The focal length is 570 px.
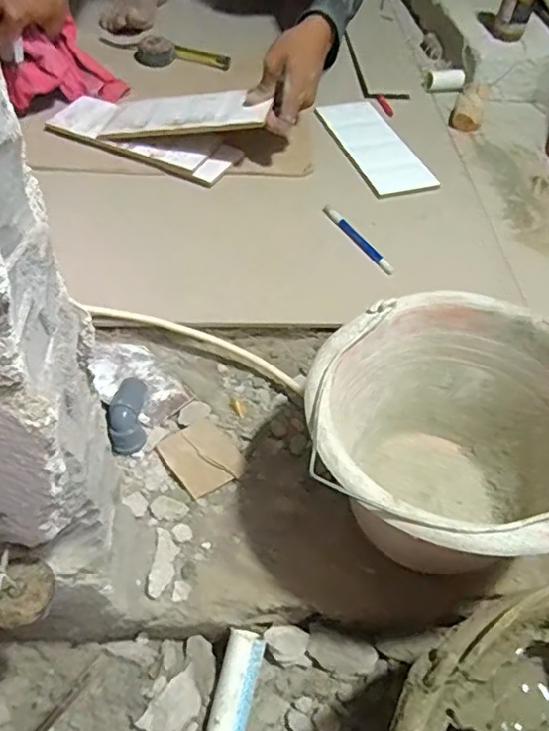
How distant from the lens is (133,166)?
0.815 m

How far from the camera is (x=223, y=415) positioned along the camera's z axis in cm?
62.7

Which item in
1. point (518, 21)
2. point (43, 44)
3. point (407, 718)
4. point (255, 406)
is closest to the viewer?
point (407, 718)

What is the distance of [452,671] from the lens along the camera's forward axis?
14.10 inches

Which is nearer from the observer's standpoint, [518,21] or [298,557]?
[298,557]

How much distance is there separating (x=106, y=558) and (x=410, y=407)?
336 mm

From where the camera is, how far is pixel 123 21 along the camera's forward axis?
108.0cm

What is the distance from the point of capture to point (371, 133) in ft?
3.034

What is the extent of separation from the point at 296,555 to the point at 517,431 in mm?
245

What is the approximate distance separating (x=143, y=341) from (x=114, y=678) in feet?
1.120

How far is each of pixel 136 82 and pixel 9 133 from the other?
38.38 inches

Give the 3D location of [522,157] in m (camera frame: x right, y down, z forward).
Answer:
(0.396, -0.331, 0.914)

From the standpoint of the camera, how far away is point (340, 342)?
482mm

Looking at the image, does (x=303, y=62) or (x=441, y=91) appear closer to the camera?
(x=303, y=62)

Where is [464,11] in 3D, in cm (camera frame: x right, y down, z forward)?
(37.5, -70.0, 113.1)

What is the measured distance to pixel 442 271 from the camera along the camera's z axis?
73.2cm

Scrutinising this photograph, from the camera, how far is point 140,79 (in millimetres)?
1077

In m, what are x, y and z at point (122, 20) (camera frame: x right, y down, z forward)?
(-0.286, -0.650, 1.078)

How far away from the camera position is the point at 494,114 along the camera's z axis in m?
1.003

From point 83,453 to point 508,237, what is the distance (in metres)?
0.660

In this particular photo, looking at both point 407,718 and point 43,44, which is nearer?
point 407,718

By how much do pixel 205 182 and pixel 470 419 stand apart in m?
0.490

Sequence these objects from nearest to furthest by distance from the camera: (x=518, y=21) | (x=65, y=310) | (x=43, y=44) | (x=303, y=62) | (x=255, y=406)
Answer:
(x=65, y=310) → (x=255, y=406) → (x=303, y=62) → (x=43, y=44) → (x=518, y=21)
